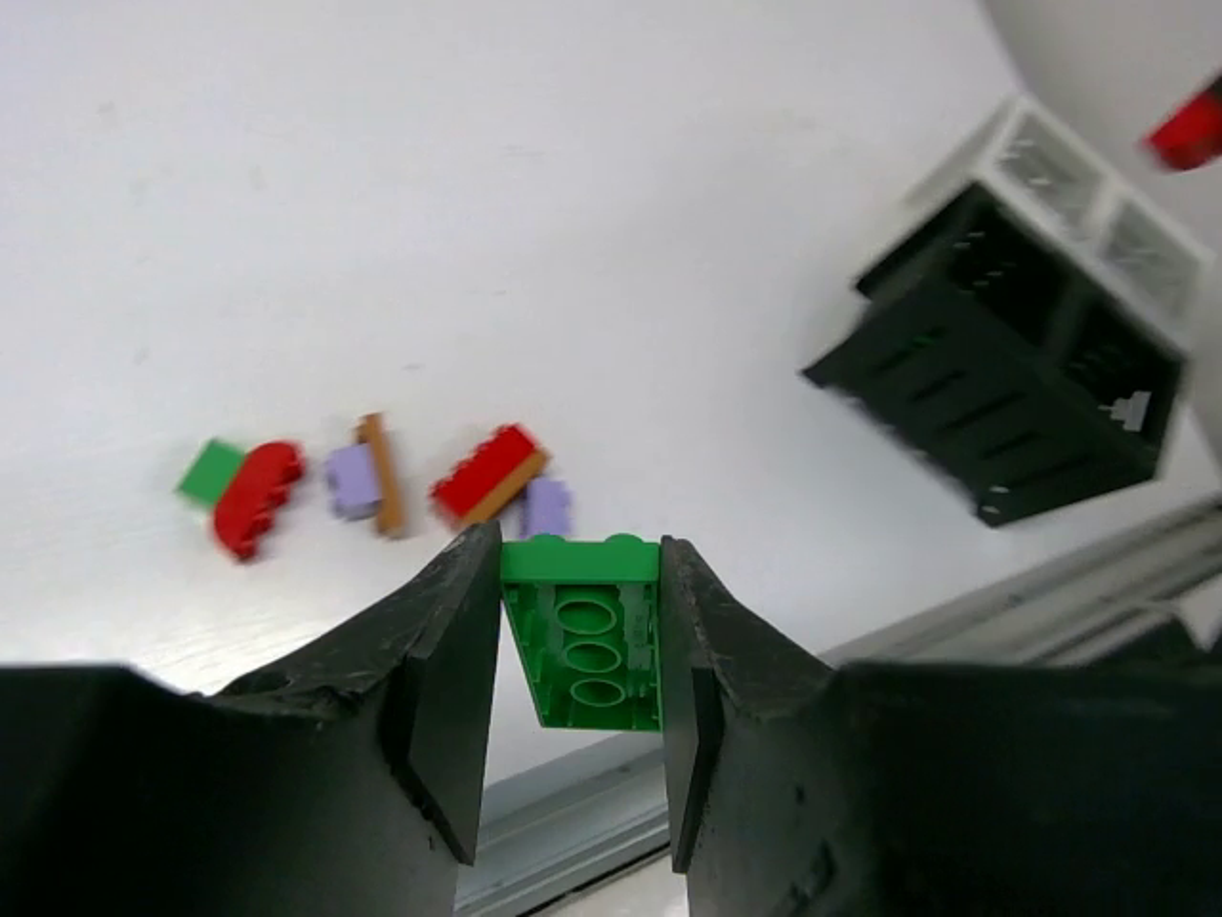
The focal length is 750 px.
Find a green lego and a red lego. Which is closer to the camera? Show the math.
Green lego: at (218, 459), depth ≈ 36.7 cm
Red lego: at (506, 459), depth ≈ 41.7 cm
Comparison: 36.7 < 41.7
Answer: green lego
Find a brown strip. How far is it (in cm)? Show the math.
Location: (392, 520)
Endpoints: (367, 415), (394, 538)
Size in the image = √((394 - 367)² + (538 - 415)²) = 126 px
Actual size ≈ 6.7 cm
Depth = focal length · actual size / size in the image = 750 · 6.7 / 126 = 39.9 cm
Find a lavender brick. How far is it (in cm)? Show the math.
Location: (350, 467)
Endpoints: (346, 447), (360, 518)
Size in the image = √((360 - 346)² + (518 - 447)²) = 72 px
Actual size ≈ 3.8 cm
Depth = focal length · actual size / size in the image = 750 · 3.8 / 72 = 39.6 cm
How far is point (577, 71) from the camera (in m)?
0.559
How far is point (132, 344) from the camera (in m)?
0.399
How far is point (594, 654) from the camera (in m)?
0.166
